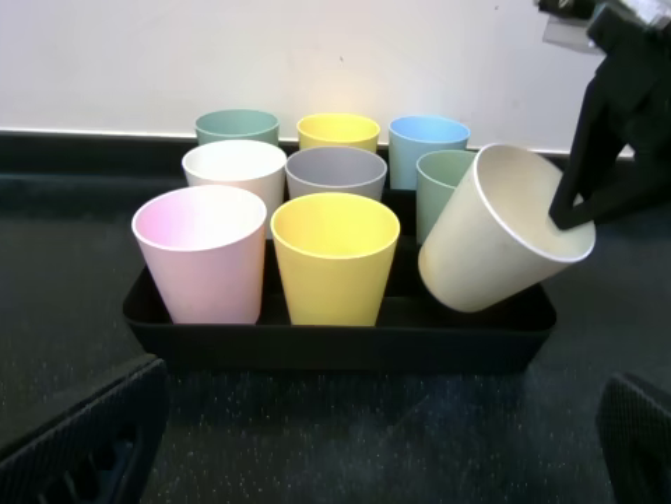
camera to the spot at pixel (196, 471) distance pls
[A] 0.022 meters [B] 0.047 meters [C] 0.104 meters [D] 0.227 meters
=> D
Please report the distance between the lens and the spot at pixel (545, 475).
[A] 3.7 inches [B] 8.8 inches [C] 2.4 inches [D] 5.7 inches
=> B
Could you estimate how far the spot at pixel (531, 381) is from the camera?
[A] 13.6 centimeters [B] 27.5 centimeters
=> B
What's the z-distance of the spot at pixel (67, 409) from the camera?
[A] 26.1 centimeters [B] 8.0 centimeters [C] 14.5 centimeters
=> B
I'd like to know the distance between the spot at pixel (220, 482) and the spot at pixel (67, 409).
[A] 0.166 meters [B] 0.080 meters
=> A
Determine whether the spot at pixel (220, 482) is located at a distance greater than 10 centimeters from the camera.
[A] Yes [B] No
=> A
